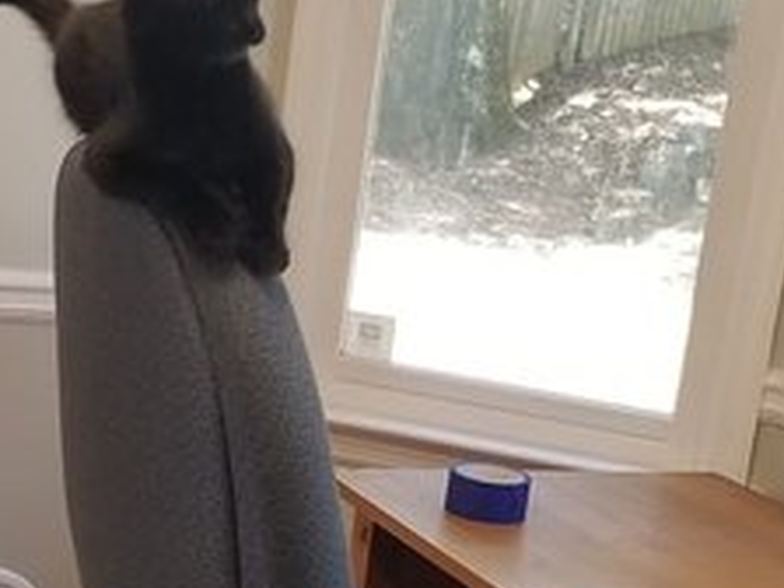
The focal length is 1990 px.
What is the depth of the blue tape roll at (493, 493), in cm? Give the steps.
Edges: (444, 492), (529, 503)
True size ≈ 9.1 cm
Size in the image = √((529 - 444)² + (503 - 492)²) = 86 px
Distance = focal length × true size / size in the image = 1990 × 9.1 / 86 = 210.6 cm
